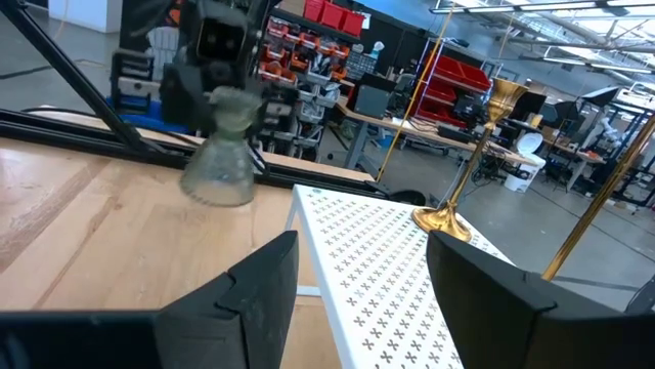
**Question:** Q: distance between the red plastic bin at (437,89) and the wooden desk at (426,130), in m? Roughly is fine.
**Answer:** 2.37 m

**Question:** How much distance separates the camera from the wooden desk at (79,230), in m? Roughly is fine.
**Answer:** 0.39 m

